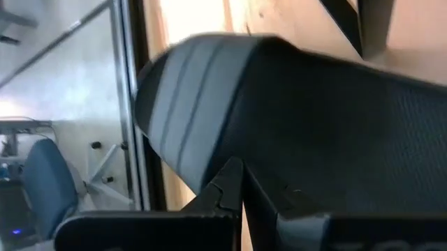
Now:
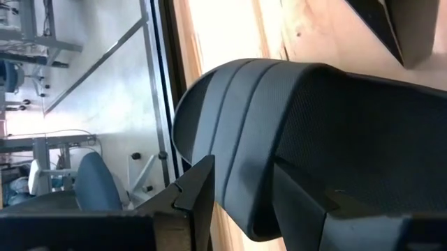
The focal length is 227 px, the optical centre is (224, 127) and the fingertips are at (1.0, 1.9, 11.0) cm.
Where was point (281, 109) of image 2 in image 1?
[233, 84]
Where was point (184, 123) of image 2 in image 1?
[144, 98]
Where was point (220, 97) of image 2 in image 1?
[178, 71]
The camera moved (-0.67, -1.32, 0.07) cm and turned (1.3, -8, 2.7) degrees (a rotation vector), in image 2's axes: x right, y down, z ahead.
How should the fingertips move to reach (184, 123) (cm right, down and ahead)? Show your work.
Same point in image 1: (144, 98)
Lens distortion: small
Corrected for the turn = (144, 98) rotated by (-1.3, 8, -2.7) degrees = (177, 107)
Shift in y = 107 - 123 = -16 px
Pixels from centre = 107 - 127 = -20 px
Depth = (focal length × move down - pixels from centre × move ahead) / shift = (227 × (-1.32) - (-20) × 0.07) / (-16) = (-299.64 - (-1.4)) / (-16) = -298.24 / (-16) = 18.6 cm
Right of the camera = (x - centre x) × depth / focal length = (184 - 224) × 18.6 / 227 = -3.3 cm
Down from the camera = (y - centre y) × depth / focal length = (123 - 127) × 18.6 / 227 = -0.3 cm
From the fingertips = (right, down, depth) - fingertips = (-3.3, -0.3, 18.6) - (1.0, 1.9, 11.0) = (-4.3, -2.2, 7.6) cm
Between the fingers? no
